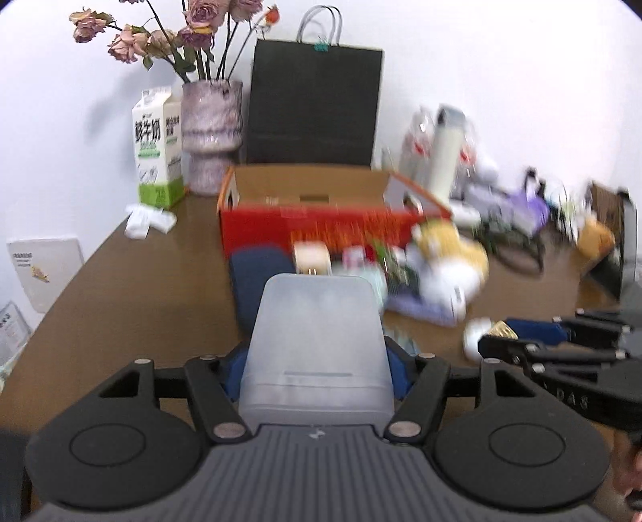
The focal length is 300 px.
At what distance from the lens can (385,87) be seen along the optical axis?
0.594m

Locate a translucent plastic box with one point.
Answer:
(317,341)

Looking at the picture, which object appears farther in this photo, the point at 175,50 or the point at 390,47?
the point at 390,47

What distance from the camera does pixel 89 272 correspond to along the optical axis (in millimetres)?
322

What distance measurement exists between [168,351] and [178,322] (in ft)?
0.132

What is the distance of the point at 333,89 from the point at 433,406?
1.890ft

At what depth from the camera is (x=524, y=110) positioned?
2.038 ft

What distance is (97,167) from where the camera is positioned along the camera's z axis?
0.601 m

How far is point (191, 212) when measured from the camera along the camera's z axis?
0.501 meters

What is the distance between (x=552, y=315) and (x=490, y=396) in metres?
0.383

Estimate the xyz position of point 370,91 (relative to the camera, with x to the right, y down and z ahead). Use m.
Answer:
(0.100, -0.343, 0.502)

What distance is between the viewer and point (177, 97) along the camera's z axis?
45.0 centimetres

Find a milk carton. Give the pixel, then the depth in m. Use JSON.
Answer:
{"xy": [155, 149], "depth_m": 0.450}

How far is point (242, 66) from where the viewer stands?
53.0 cm

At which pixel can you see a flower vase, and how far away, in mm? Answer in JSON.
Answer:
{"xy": [213, 137], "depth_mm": 510}

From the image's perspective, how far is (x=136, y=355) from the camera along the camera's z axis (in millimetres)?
228

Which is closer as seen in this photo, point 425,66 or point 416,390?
point 416,390

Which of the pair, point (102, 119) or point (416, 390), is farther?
point (102, 119)

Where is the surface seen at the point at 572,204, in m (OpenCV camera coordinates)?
(0.831, -0.209, 0.702)

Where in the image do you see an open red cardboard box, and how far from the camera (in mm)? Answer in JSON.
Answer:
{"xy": [321, 225], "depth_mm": 378}

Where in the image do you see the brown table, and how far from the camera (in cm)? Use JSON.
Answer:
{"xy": [120, 297], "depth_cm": 29.1}

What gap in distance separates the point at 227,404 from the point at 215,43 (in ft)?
2.181
